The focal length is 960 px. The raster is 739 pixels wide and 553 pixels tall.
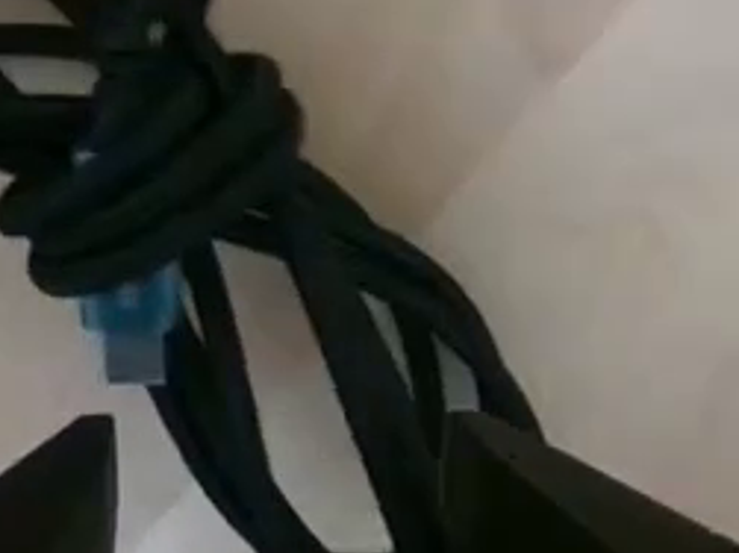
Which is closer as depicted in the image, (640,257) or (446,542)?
(446,542)

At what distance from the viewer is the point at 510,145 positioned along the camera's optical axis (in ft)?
0.446

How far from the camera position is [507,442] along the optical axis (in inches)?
3.89

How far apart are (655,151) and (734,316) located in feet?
0.085

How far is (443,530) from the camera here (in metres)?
0.102

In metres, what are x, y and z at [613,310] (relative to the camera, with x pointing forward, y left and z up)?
(0.142, -0.033, -0.005)

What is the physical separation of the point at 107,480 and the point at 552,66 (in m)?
0.081

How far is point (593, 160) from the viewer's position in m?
0.137

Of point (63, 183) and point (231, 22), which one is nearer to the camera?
point (63, 183)

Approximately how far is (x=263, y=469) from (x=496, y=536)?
2.9 centimetres

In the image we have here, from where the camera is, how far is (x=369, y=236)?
0.390 feet

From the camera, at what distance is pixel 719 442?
148mm

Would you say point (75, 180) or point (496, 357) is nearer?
point (75, 180)

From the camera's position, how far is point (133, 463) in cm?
14.1

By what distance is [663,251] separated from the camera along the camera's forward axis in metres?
0.141

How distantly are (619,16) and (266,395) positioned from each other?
0.230 ft

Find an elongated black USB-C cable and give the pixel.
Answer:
(178,195)

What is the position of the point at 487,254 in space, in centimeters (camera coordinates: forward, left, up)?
(13.9, -1.6, 0.3)
